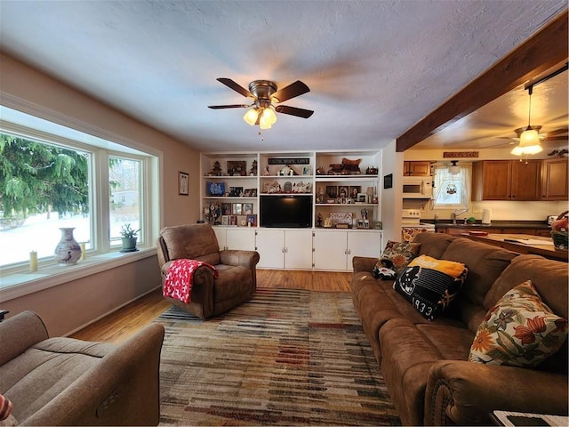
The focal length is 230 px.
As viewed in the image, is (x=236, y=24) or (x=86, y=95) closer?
(x=236, y=24)

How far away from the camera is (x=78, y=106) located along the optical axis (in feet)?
7.04

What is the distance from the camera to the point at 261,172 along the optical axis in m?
4.59

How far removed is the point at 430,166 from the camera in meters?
4.62

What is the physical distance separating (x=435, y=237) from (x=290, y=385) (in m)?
1.96

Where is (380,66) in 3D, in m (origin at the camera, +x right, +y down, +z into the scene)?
(0.71, -1.08, 1.70)

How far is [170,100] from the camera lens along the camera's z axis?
2270 mm

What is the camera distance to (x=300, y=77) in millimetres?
1869

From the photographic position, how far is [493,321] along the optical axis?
1049 millimetres

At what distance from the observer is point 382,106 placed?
2.39 metres

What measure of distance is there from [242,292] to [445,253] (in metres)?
2.11

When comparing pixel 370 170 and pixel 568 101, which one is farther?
pixel 370 170

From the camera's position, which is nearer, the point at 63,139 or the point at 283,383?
the point at 283,383

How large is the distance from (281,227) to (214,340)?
2.57m

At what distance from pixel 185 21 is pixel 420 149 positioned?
4569mm

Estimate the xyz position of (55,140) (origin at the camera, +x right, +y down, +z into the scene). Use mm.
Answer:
(-2248, -712, 2275)

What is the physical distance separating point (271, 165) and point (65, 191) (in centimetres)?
316

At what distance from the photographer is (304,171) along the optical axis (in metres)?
4.63

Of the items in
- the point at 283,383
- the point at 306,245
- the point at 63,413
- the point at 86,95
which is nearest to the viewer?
the point at 63,413

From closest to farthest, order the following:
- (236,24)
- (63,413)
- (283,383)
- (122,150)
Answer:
(63,413) < (236,24) < (283,383) < (122,150)

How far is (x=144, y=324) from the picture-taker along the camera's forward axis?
92.4 inches

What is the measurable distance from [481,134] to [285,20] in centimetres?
372

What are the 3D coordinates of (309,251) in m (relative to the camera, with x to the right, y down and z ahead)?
(0.47, 0.70, 4.30)
